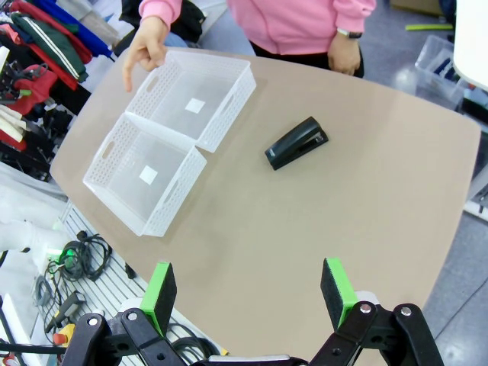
Figure out the length of the stapler at 296,142. I need it in centimetres. Roughly is fine. Say it as you would aloud.
Answer: Eleven centimetres
Looking at this photo, what's the depth of the stapler at 296,142? I need it in centimetres. Roughly is fine. Say it as you would aloud.
Answer: Forty-eight centimetres
